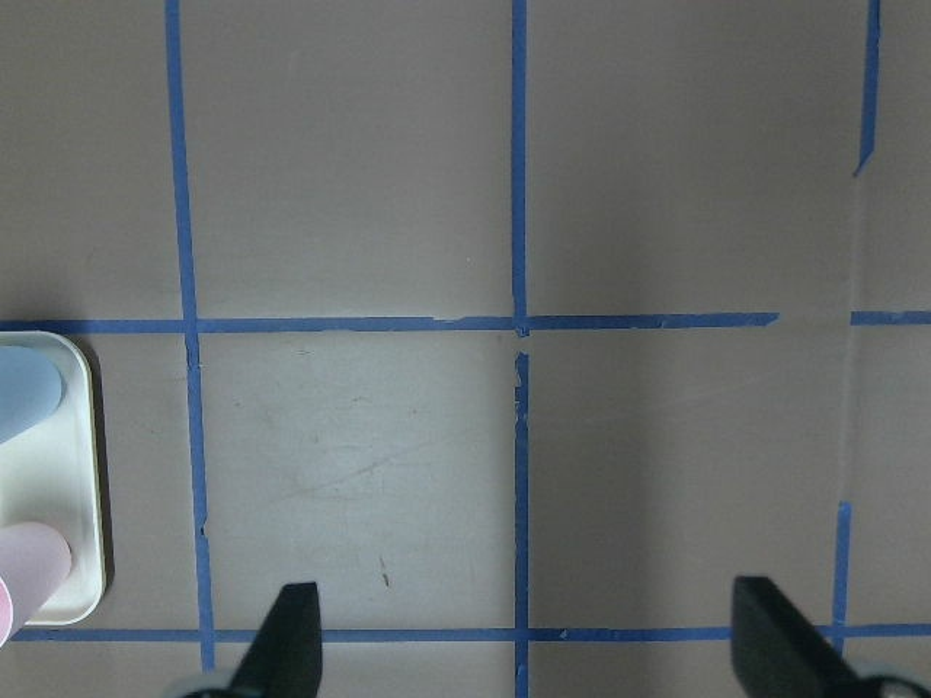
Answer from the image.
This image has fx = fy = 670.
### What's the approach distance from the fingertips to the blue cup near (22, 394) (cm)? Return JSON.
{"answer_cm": 28.2}

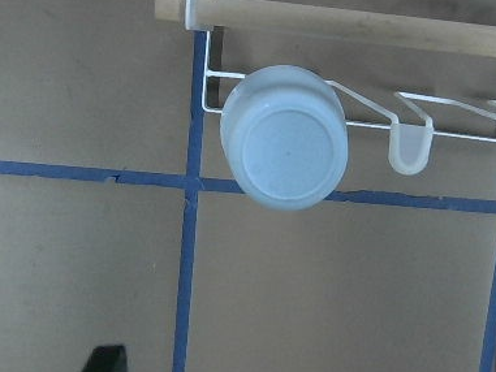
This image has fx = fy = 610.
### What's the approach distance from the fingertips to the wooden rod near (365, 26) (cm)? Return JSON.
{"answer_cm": 11.3}

